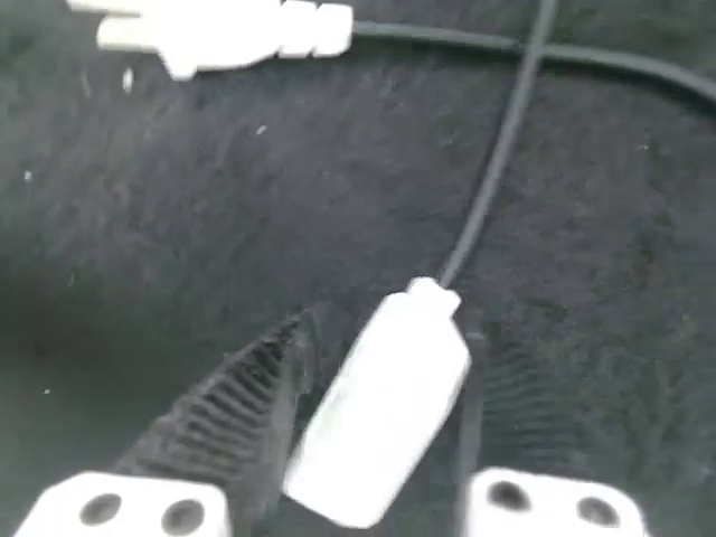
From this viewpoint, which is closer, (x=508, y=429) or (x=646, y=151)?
(x=508, y=429)

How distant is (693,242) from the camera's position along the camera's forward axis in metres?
0.123

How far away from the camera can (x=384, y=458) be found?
114 mm

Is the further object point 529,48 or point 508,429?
point 529,48

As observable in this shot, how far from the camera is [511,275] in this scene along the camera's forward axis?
0.418ft

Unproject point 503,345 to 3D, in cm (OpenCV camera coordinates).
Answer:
(3.4, 1.9, 11.5)

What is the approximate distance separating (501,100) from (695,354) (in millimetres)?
82

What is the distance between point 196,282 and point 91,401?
0.154 ft

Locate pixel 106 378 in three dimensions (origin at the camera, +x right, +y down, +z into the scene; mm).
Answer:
(-67, 32, 139)

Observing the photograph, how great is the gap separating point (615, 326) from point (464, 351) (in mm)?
44

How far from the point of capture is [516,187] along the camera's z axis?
0.122 m

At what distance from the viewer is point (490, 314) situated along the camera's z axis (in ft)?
0.426

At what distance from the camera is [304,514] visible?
0.481ft

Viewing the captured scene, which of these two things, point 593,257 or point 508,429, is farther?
point 593,257

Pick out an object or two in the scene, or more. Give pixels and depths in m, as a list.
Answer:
- white block (386, 414): 0.114 m

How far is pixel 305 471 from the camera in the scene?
0.116 metres

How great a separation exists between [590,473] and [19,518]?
0.161m

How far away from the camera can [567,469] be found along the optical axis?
8.2cm
